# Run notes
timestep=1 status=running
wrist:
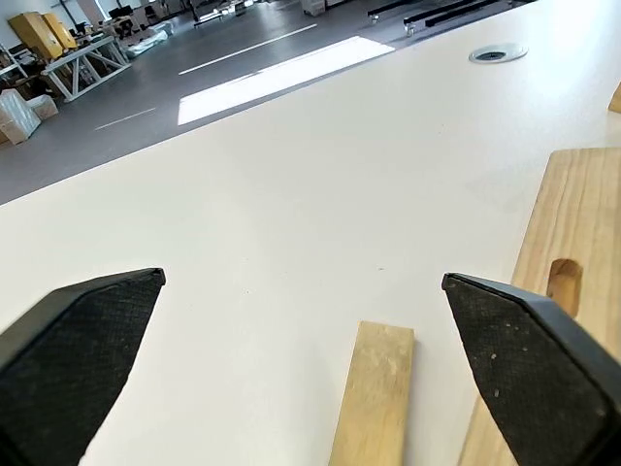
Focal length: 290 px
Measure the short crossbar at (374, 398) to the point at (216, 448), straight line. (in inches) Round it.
~3 inches
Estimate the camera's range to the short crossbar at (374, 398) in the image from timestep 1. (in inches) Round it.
~5 inches
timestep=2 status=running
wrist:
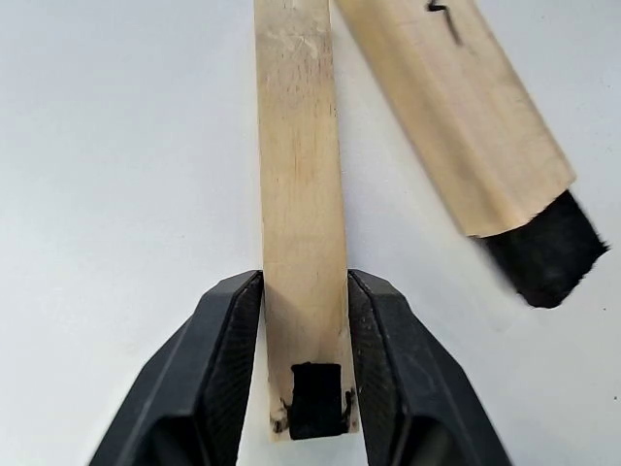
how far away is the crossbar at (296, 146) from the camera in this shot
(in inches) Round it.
~4 inches
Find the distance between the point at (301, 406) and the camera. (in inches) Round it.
~4 inches
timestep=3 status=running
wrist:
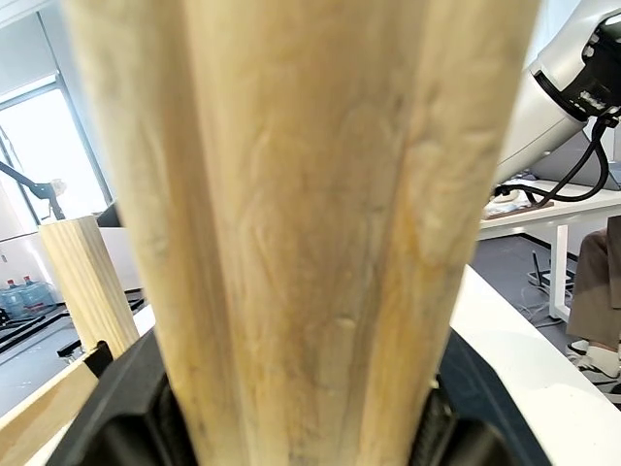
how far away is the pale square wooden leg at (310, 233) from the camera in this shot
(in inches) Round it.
~2 inches
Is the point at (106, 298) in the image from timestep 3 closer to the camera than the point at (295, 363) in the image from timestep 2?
no
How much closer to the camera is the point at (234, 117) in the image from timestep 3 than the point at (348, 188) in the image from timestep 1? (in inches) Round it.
7 inches
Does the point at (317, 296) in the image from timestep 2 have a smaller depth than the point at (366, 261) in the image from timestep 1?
yes
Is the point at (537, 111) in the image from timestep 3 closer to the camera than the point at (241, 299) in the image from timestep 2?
no
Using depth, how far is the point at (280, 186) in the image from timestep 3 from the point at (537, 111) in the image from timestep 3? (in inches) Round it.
~12 inches
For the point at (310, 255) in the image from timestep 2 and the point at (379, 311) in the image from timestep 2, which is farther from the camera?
the point at (310, 255) in the image from timestep 2
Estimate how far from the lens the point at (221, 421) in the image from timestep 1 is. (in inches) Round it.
~6 inches
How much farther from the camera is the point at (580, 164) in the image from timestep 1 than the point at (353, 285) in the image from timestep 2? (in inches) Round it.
3 inches
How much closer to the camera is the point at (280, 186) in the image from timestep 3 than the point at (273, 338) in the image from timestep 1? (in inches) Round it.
4 inches
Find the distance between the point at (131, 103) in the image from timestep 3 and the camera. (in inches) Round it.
~2 inches
